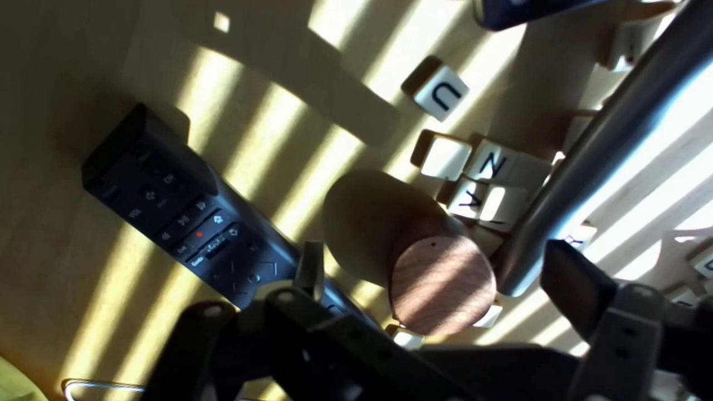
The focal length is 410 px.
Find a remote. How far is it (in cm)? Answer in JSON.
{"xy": [147, 176], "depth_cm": 16.7}
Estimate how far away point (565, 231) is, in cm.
19.1
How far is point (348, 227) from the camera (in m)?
0.209
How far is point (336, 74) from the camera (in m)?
0.166
